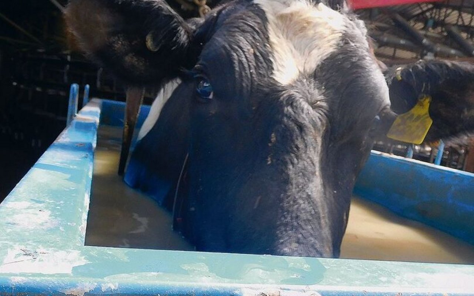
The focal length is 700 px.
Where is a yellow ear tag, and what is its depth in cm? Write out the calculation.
Location: (413, 123)
Endpoints: (398, 140), (431, 97)
Size in pixels = √((431 − 398)² + (140 − 97)²) = 54 px
True size ≈ 7.7 cm
Distance = focal length × true size ÷ size in pixels = 700 × 7.7 ÷ 54 = 99.8 cm
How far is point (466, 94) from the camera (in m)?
0.996
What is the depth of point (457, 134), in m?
1.056
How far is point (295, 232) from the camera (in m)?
0.759
